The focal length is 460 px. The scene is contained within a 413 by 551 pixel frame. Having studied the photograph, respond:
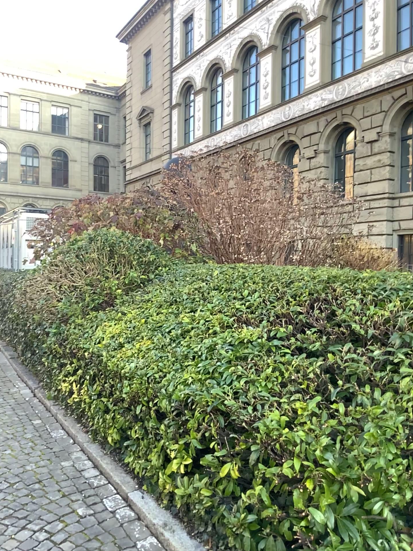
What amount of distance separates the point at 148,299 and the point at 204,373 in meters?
2.01

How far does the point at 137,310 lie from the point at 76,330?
78 cm

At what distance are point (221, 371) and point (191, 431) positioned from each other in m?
0.41

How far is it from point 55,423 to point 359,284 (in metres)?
3.17

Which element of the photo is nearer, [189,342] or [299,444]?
[299,444]

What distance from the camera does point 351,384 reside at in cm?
234

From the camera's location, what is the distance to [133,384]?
3448mm

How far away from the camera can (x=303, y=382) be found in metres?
2.55

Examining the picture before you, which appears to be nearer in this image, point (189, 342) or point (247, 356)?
point (247, 356)

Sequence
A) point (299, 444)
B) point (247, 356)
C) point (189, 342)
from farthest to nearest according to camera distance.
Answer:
1. point (189, 342)
2. point (247, 356)
3. point (299, 444)

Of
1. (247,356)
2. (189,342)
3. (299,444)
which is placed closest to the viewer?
(299,444)

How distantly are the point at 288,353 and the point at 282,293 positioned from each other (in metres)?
0.96

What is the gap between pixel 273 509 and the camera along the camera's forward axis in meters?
2.19

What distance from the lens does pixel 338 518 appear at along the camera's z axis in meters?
1.96

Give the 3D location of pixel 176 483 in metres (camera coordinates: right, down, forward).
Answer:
(-0.19, 1.28, 2.83)

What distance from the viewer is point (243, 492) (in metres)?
2.38

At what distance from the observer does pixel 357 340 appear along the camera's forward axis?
2645mm

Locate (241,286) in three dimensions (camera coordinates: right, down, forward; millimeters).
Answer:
(318, 105, 4229)

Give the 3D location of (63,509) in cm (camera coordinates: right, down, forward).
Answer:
(-93, 153, 301)

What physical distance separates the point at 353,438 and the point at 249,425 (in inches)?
25.7

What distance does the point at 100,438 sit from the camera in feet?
13.0

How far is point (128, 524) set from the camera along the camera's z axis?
2.82m
